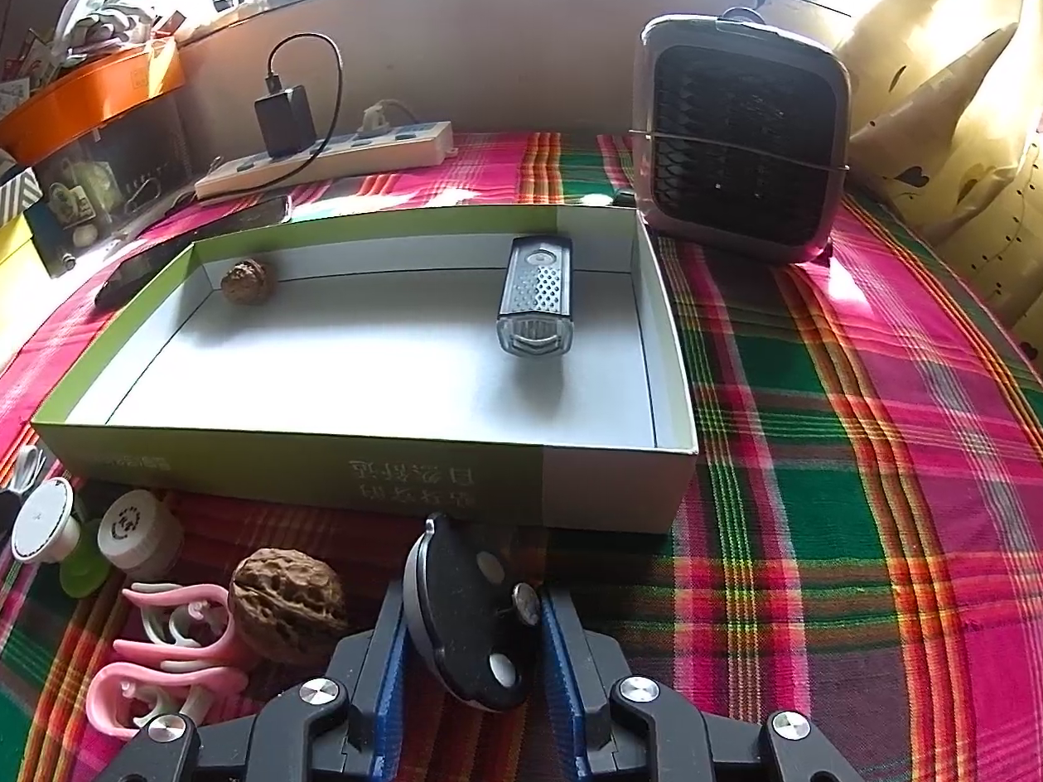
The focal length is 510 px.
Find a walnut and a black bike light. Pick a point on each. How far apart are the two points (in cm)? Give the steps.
Walnut: at (246, 281), depth ~ 22.8 cm
Black bike light: at (536, 298), depth ~ 17.8 cm
Difference in the image plane ~ 14.1 cm
Depth difference = 22.8 - 17.8 = 5.0 cm
Straight-line distance = sqrt(difference in the image plane**2 + depth difference**2) = sqrt(14.1**2 + 5.0**2) = 15.0 cm
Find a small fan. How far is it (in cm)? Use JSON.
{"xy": [740, 142], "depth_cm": 18.9}
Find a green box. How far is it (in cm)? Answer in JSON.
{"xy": [309, 474], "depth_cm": 14.0}
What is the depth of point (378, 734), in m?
0.072
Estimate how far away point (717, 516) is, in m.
0.141
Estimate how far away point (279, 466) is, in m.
0.139
